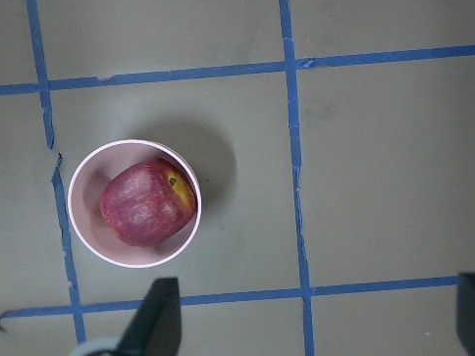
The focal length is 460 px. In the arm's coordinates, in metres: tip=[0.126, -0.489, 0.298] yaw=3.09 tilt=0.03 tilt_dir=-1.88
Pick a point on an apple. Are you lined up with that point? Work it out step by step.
Apple: pixel (149, 201)
Going straight down, the gripper lands at: (294, 156)
Error right in the image ≈ -0.132 m
Error up in the image ≈ -0.029 m
Image right, in the arm's axes = (cos(yaw), sin(yaw)) = (cos(3.09), sin(3.09)) = (-0.999, 0.052)
Image up, in the arm's axes = (-sin(yaw), cos(yaw)) = (-0.052, -0.999)
Move = error right × image right + error up × image up = -0.132 × (-0.999, 0.052) + (-0.029) × (-0.052, -0.999) = (0.133, 0.022) m
New position = tip + move = (0.126, -0.489) + (0.133, 0.022) = (0.259, -0.467) m
Distance to move = √(0.133² + 0.022²) = 0.135 m
Lined up (within 0.02 m)? 0.135 ≥ 0.02, so no
